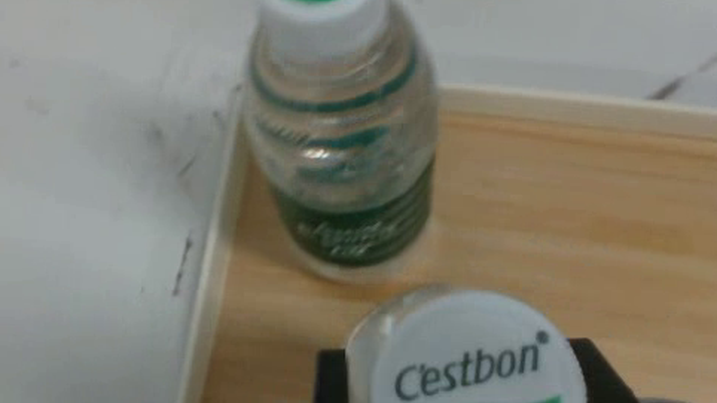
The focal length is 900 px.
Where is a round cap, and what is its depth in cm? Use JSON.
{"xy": [476, 393], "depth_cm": 16.8}
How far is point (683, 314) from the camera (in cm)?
36.9
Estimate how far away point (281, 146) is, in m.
0.273
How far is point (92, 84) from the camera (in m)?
0.428
